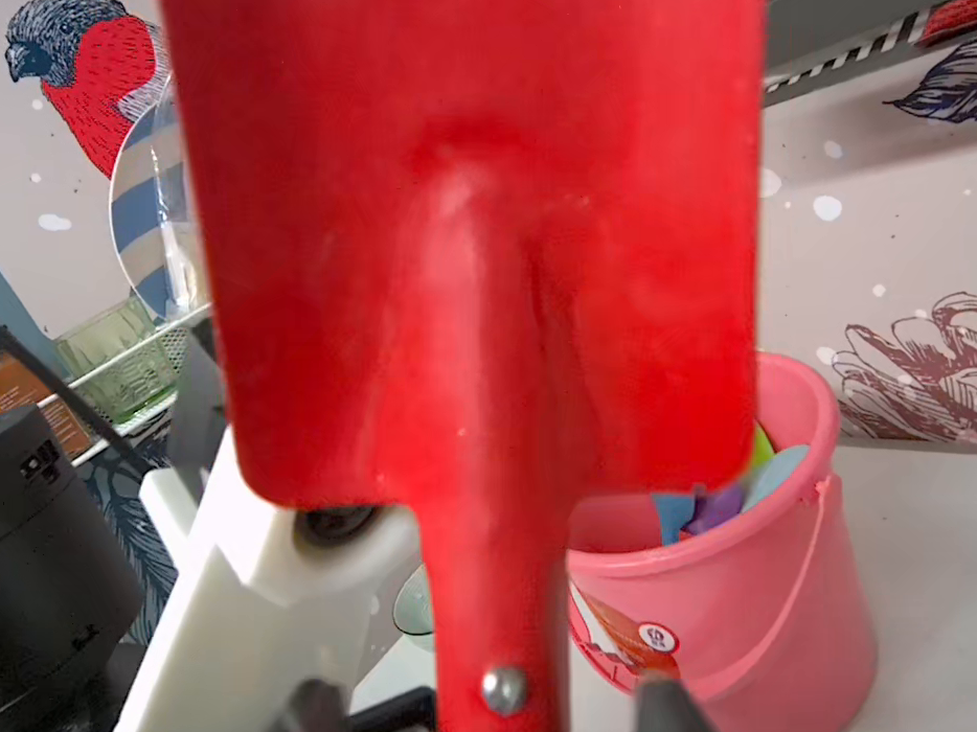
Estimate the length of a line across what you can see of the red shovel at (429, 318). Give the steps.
True size ≈ 6.6 cm
Edge pixels: (217, 318), (752, 318)
Size in the image = 752 − 217 = 535 px
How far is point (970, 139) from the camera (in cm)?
53.7
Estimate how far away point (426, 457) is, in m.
0.09
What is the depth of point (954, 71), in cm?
52.3
